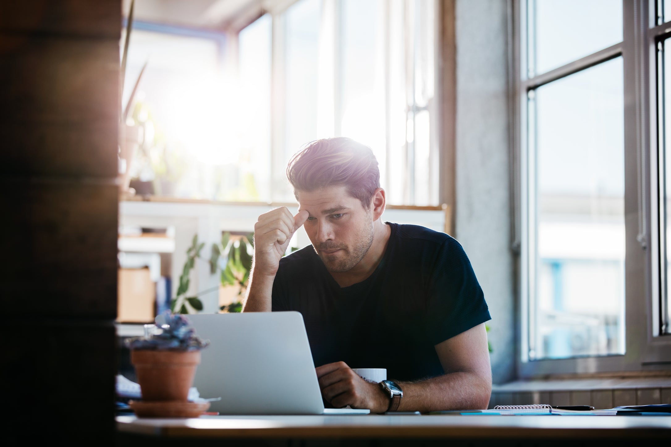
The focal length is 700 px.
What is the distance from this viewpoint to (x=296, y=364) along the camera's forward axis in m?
1.30

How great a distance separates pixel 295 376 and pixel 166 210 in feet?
5.95

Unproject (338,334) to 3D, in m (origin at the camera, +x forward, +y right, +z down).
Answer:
(1.99, 0.01, 0.32)

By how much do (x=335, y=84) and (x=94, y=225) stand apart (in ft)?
13.8

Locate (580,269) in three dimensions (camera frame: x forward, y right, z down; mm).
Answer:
(3174, 1115, 207)

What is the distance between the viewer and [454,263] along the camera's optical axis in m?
1.93

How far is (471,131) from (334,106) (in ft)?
5.11

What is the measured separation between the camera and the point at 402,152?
3.92m

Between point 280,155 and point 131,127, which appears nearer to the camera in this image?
point 131,127

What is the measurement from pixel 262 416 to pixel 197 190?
17.2 ft

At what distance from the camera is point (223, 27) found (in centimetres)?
682

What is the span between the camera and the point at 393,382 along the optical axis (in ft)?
4.99

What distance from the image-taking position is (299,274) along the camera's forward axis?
7.03ft

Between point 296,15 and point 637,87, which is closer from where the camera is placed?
point 637,87

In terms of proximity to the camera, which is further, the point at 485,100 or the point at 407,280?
the point at 485,100

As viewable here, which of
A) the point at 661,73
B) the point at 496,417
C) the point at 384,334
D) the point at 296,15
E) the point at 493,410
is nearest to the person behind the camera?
the point at 496,417

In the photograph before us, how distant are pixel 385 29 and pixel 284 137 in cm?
195

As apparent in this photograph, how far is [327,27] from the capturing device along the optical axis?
5.07 metres

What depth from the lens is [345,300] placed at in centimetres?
203

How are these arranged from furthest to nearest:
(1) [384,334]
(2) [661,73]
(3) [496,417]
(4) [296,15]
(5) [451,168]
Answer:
(4) [296,15], (5) [451,168], (2) [661,73], (1) [384,334], (3) [496,417]

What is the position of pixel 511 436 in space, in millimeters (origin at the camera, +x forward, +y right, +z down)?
(862, 217, 263)

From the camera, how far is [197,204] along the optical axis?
3.00 m

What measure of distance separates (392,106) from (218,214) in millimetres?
1452
